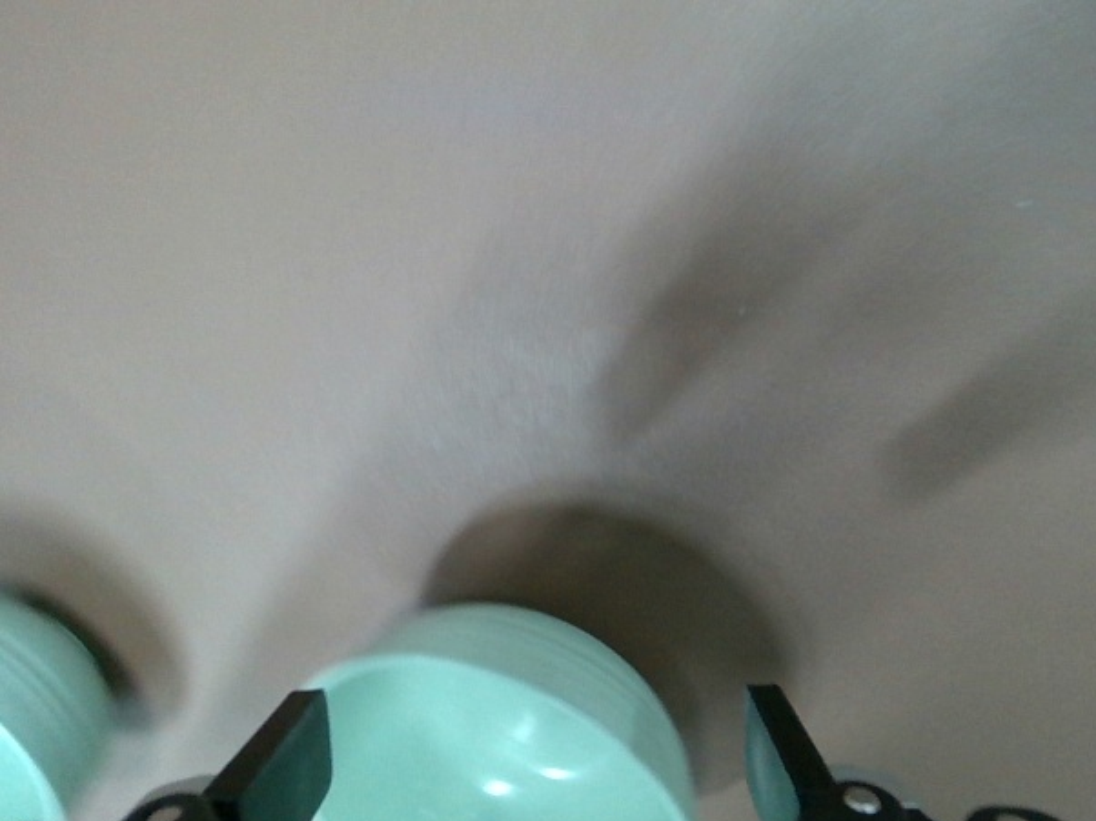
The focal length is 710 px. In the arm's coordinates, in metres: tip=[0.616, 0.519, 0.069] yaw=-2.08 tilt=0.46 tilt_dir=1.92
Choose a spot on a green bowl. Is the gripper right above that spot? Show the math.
Green bowl: pixel (499, 745)
Going straight down, the gripper lands at: (620, 531)
Gap right in the image ≈ -0.039 m
Gap up in the image ≈ -0.087 m
Image right, in the arm's axes = (cos(yaw), sin(yaw)) = (cos(-2.08), sin(-2.08)) = (-0.487, -0.873)
Image up, in the arm's axes = (-sin(yaw), cos(yaw)) = (0.873, -0.487)
Move = gap right × image right + gap up × image up = -0.039 × (-0.487, -0.873) + (-0.087) × (0.873, -0.487) = (-0.057, 0.076) m
Target = tip + move = (0.616, 0.519) + (-0.057, 0.076) = (0.559, 0.595) m
Length of the move = √((-0.057)² + 0.076²) = 0.095 m
Lined up (within 0.02 m)? 0.095 ≥ 0.02, so no
